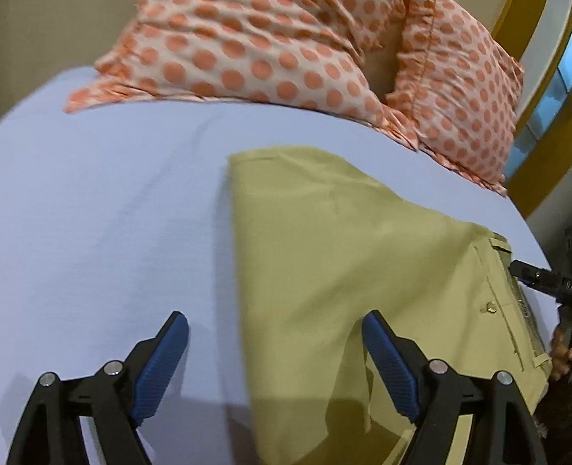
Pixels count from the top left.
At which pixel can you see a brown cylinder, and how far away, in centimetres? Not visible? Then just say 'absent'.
absent
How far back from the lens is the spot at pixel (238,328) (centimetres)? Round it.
12
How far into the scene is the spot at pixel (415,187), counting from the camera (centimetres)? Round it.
30
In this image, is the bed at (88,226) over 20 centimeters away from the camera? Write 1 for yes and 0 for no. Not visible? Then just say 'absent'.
0.
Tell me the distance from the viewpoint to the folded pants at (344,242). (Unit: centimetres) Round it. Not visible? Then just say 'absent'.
14
